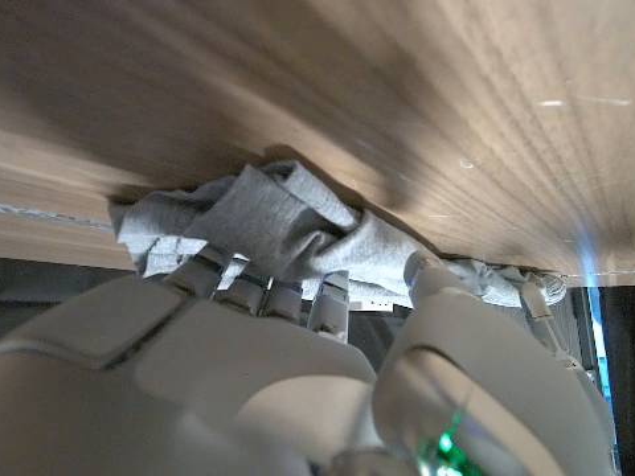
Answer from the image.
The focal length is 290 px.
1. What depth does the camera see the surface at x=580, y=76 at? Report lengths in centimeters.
6.9 cm
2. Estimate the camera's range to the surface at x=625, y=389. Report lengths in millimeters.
1181 mm
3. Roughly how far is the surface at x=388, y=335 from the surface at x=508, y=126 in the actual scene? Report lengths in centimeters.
85.9 cm
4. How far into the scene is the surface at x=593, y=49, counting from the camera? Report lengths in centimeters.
6.3 cm
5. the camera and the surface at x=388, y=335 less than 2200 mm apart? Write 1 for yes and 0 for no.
1
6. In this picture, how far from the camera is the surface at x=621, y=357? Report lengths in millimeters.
1184 mm
